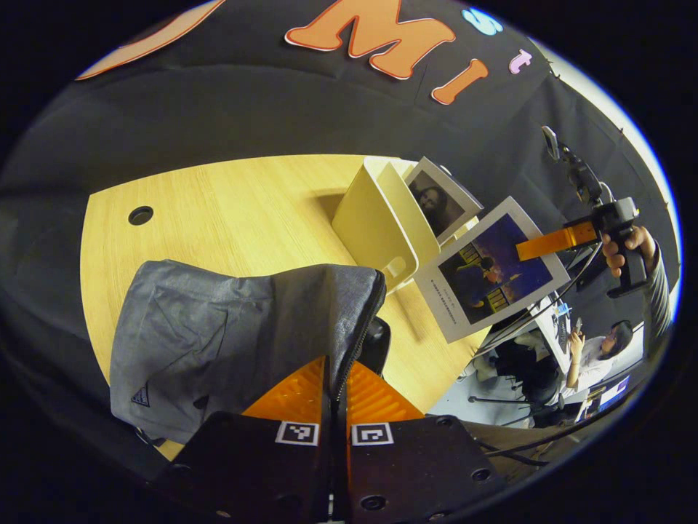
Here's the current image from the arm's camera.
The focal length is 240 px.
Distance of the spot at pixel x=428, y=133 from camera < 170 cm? yes
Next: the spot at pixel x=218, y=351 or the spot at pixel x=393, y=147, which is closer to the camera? the spot at pixel x=218, y=351
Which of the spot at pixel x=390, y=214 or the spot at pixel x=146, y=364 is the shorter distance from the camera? the spot at pixel x=146, y=364
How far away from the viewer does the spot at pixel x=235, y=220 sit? 41.8 cm
